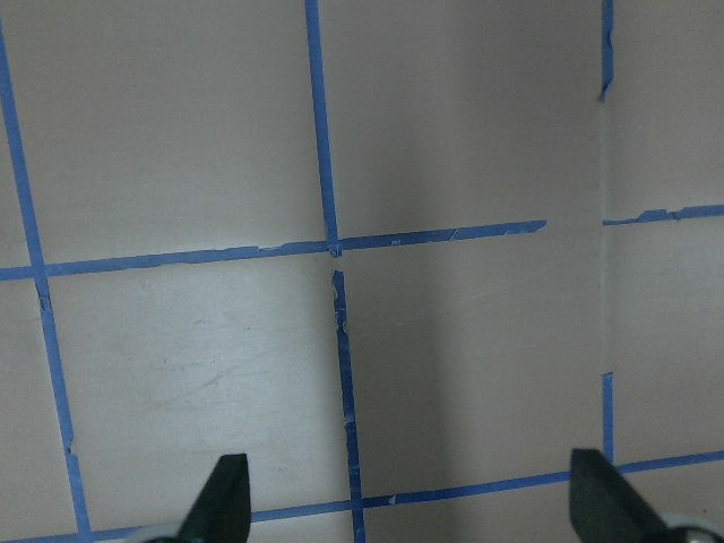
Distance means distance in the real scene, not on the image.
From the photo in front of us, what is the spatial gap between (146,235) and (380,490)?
30.6 cm

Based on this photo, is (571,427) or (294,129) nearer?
(294,129)

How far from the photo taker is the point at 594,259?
469 millimetres

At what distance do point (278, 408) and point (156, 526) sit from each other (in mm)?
154

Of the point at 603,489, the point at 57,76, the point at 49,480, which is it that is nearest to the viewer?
the point at 603,489

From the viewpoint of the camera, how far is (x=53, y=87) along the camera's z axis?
40.6cm

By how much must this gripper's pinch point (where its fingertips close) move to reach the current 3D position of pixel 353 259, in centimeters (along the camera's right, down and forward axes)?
(-2.2, -6.9, 28.9)

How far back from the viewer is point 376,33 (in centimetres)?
42.2

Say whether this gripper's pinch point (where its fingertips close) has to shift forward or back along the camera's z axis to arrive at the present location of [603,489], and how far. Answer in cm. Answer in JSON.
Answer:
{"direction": "back", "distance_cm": 3.6}

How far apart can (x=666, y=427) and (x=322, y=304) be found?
35.0 cm

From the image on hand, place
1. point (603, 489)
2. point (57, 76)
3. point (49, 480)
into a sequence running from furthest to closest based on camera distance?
point (49, 480) > point (57, 76) > point (603, 489)

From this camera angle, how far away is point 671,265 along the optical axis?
1.563 ft

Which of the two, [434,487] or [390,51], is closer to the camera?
[390,51]

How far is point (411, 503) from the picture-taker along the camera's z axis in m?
0.489

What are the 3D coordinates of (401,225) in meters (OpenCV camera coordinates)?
(0.031, -0.041, 0.448)

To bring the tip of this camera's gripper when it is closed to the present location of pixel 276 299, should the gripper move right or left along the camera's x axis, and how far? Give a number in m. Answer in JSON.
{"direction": "left", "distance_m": 0.088}

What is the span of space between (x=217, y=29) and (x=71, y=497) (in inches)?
16.32

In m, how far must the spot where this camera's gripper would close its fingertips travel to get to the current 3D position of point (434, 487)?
0.361

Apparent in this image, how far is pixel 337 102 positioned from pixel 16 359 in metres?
0.341

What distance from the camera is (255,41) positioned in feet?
1.360

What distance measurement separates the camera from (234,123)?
16.66 inches

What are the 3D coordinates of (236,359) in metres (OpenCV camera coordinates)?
(-0.110, 0.074, 0.453)

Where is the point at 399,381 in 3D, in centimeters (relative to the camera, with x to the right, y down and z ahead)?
(3.1, 9.7, 46.9)

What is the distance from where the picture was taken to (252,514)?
0.476 meters

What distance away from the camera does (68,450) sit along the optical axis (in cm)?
45.1

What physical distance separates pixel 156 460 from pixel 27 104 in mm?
311
